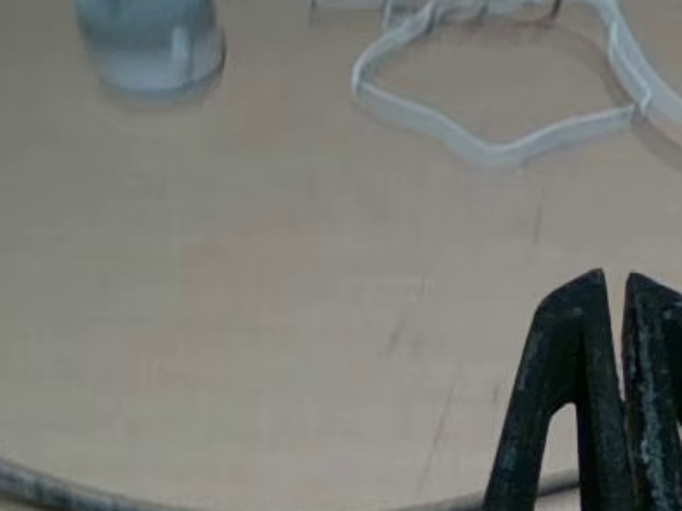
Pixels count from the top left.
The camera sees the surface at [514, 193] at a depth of 0.470 meters.
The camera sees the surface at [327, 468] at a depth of 0.369 meters.
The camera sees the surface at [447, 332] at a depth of 0.411 meters.
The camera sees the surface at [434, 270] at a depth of 0.439 meters.
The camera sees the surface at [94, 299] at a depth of 0.441 meters.
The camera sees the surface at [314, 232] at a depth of 0.461 meters.
